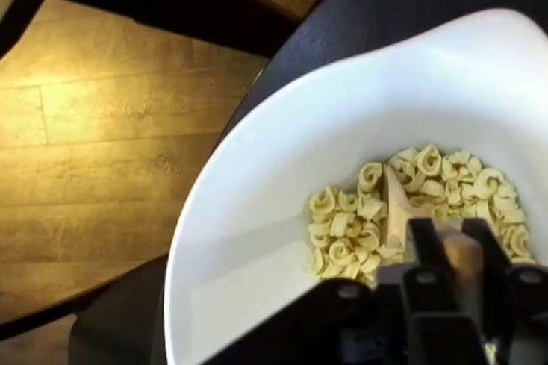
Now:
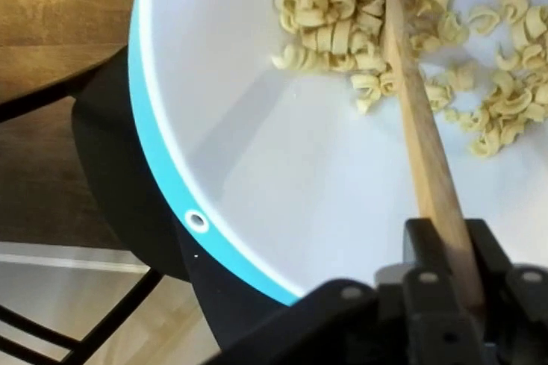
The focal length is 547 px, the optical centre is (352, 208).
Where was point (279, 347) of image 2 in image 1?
on the gripper
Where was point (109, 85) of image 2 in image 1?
[113, 304]
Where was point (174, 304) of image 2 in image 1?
out of view
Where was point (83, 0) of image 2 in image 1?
[101, 223]
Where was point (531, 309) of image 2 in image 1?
on the gripper
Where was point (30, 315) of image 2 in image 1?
out of view
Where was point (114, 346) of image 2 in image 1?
out of view
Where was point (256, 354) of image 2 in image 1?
on the gripper
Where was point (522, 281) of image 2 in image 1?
on the gripper
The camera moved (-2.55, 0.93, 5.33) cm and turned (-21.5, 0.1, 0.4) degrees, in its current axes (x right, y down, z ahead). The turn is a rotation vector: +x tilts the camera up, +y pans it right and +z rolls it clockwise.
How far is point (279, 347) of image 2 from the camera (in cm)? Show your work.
Match in image 1: it moves with the camera, so can't triangulate
Depth ~ 10.2 cm
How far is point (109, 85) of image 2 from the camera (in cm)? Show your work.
Match in image 1: (113, 304)
Lens distortion: small
Without the rotation = (113, 304) rotated by (21.5, -0.1, -0.4) degrees = (111, 98)
Disparity in y = 98 - 85 = 13 px
Pixels from centre = 98 - 208 = -110 px
Depth = (focal length * move down - pixels from centre * move ahead) / disparity = (547 * 0.93 - (-110) * 5.33) / 13 = (508.71 - (-586.3)) / 13 = 1095.01 / 13 = 84.2 cm
